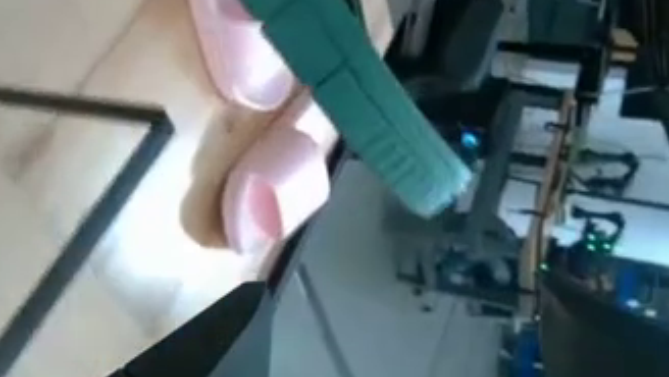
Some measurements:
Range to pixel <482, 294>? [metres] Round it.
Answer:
about 3.9 m
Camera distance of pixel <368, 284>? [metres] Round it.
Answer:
about 3.7 m
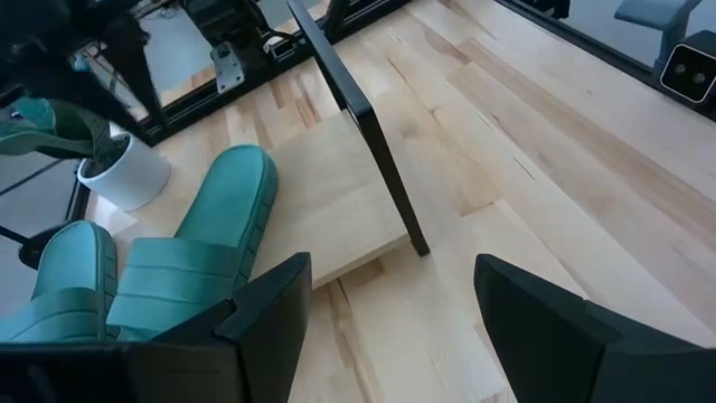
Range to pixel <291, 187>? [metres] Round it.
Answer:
about 0.4 m
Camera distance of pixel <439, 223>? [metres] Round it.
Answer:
about 0.4 m
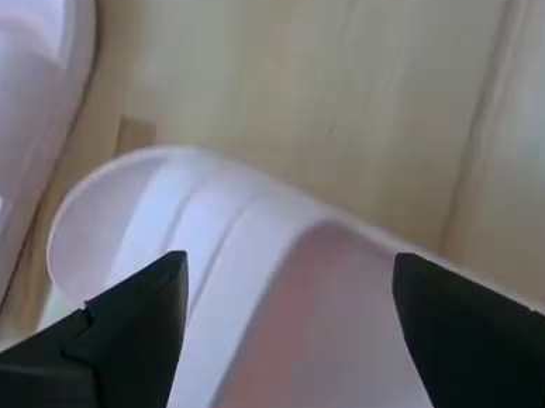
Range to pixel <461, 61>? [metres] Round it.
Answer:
about 0.2 m
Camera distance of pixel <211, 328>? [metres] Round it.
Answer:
about 0.2 m
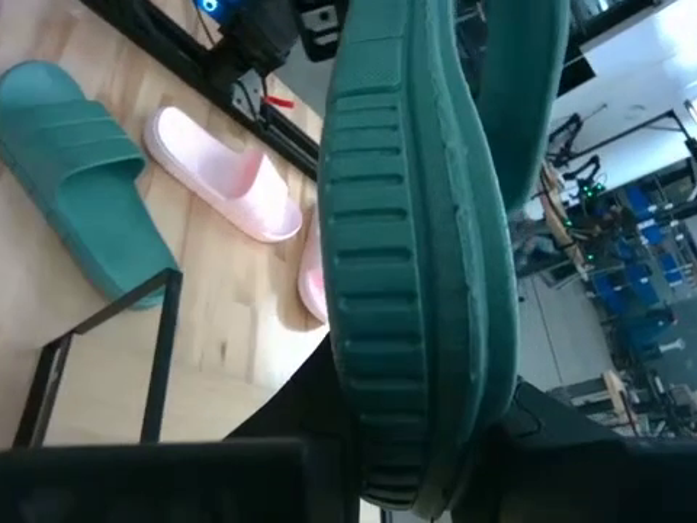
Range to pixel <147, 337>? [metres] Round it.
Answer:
about 0.4 m
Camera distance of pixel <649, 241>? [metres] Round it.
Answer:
about 5.0 m
